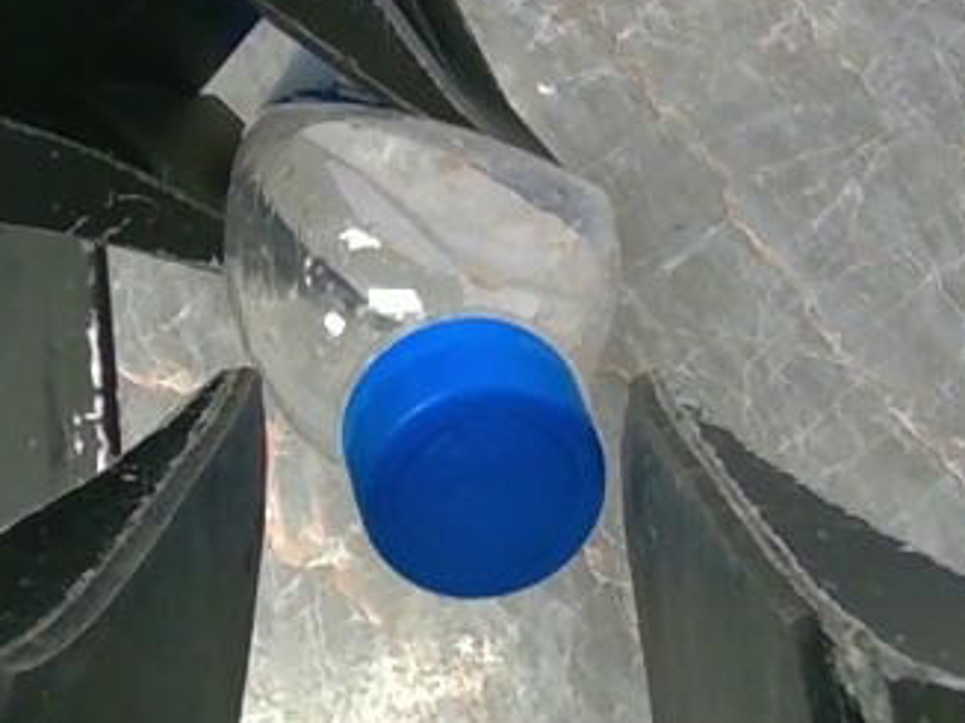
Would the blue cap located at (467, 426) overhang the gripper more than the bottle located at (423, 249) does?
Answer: no
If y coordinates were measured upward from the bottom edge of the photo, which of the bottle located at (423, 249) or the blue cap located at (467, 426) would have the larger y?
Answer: the bottle
